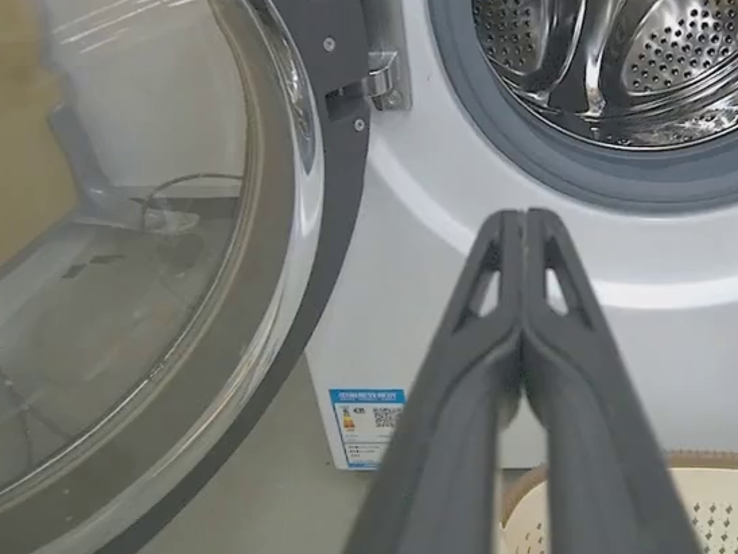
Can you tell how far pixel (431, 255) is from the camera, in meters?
From where the picture was taken, pixel (431, 255) is about 0.521 m away.
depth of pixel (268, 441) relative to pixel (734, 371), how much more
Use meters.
The extra depth of pixel (268, 441) over pixel (734, 371) is 0.272 m.
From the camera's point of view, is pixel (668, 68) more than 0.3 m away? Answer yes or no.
yes
